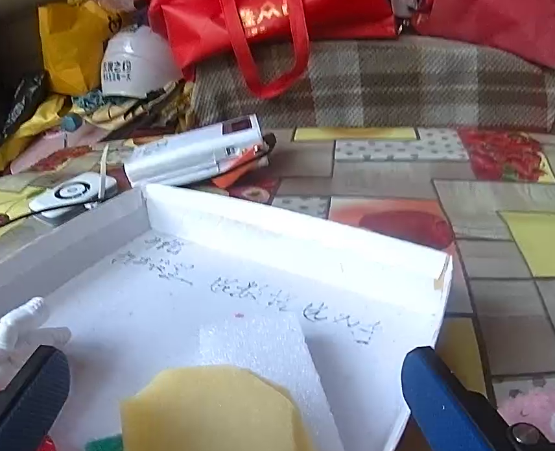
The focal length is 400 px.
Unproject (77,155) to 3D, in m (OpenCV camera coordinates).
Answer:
(-0.300, -0.108, 0.545)

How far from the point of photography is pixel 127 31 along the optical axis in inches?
29.32

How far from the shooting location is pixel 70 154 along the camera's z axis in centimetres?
55.5

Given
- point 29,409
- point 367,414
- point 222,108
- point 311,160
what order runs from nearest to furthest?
point 29,409
point 367,414
point 311,160
point 222,108

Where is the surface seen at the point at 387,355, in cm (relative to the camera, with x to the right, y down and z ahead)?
(6.0, 6.9, 20.2)

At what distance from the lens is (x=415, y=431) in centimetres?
16.0

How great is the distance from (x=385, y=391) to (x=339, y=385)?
2.3cm

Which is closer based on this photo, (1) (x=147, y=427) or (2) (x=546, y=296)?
(1) (x=147, y=427)

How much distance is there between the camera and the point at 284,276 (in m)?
0.265

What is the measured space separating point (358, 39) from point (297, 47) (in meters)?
0.130

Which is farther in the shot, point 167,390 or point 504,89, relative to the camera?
point 504,89

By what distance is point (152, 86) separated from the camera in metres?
0.755

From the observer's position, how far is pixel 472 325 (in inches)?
8.54

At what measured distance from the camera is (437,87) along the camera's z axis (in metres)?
0.588

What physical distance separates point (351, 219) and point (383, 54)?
385 millimetres

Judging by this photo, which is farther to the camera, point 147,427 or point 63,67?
point 63,67

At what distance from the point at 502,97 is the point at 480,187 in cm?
29.0

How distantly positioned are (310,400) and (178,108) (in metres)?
0.696

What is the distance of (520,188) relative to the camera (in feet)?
1.193

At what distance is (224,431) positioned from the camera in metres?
0.111

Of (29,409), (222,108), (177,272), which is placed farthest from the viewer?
(222,108)

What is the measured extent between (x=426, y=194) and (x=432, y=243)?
0.088 m

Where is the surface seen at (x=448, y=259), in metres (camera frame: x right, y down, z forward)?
(0.096, 0.019, 0.209)
